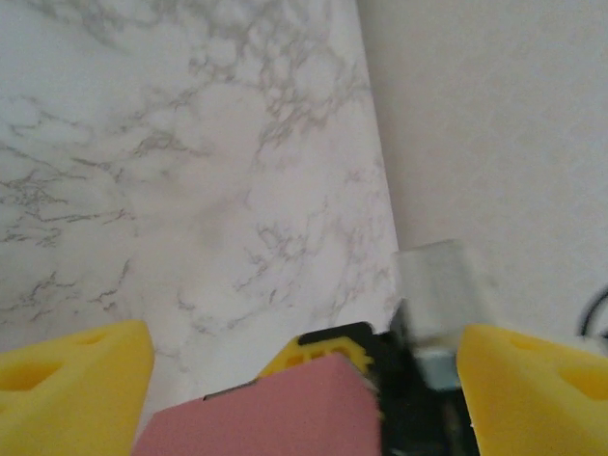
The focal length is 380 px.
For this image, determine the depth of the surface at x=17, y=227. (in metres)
0.163 metres

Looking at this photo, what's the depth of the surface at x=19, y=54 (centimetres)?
16.8 centimetres

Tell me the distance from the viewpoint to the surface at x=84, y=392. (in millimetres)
68 millimetres

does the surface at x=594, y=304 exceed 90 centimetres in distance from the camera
no

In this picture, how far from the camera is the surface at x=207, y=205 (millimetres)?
269 millimetres

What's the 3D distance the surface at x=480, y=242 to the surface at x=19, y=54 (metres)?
0.715 metres

